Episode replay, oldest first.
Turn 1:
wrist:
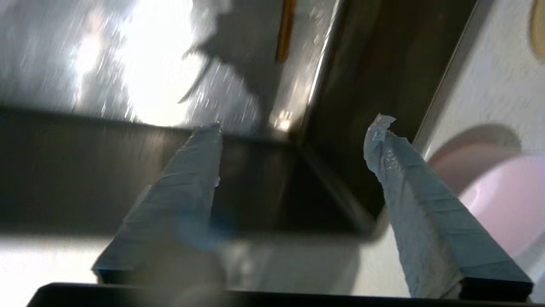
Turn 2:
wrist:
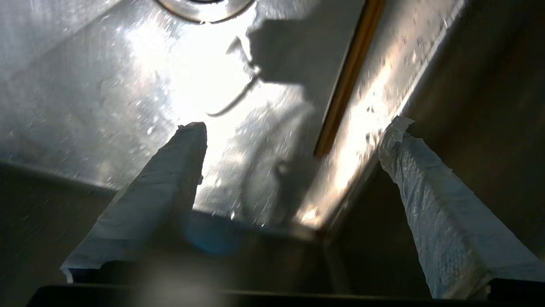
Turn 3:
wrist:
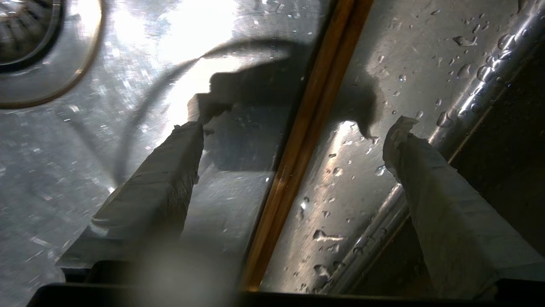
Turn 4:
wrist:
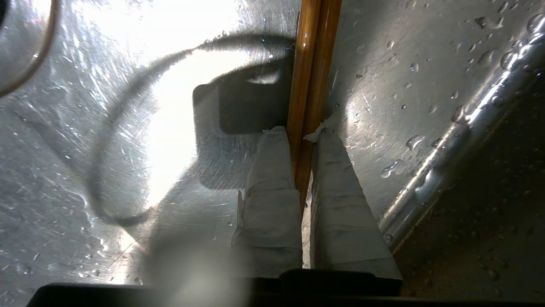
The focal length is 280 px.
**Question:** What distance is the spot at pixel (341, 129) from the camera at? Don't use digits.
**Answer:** fourteen centimetres

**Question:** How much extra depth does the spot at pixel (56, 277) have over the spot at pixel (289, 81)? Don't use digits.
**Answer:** four centimetres

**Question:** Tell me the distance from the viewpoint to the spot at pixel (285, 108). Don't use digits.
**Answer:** thirteen centimetres

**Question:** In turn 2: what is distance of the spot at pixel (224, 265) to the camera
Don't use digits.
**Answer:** thirty-two centimetres

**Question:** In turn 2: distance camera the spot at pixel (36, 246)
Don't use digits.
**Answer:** twenty-six centimetres

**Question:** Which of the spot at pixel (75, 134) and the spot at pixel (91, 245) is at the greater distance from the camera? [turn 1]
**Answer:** the spot at pixel (75, 134)

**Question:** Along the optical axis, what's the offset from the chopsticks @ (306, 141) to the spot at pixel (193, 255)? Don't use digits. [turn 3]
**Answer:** three centimetres

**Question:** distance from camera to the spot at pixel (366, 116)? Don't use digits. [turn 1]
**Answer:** thirty-three centimetres

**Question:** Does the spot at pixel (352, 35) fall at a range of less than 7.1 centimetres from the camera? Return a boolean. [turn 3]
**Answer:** false

